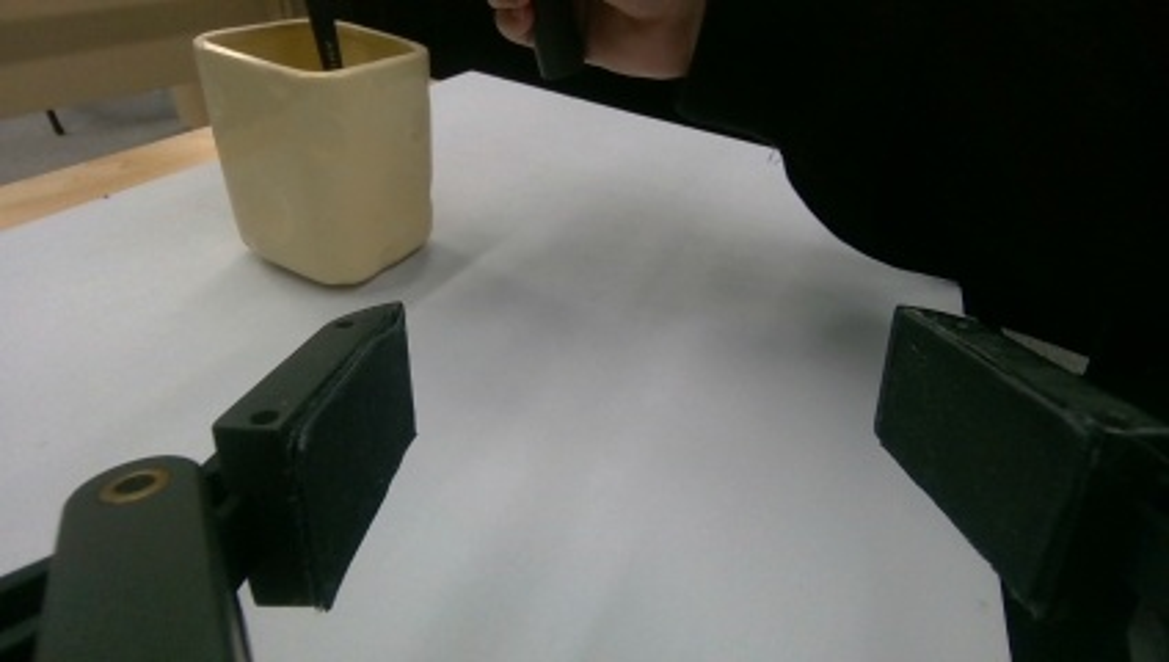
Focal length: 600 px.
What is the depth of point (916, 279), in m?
0.393
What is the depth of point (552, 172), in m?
0.460
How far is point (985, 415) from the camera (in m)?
0.079
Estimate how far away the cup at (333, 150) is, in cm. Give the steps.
Real size ≈ 9.6 cm
Endpoints: (222, 154), (428, 148)
Size in pixels = √((428 − 222)² + (154 − 148)²) = 206 px
Distance from the camera = focal length × real size / size in pixels = 600 × 9.6 / 206 = 28.0 cm
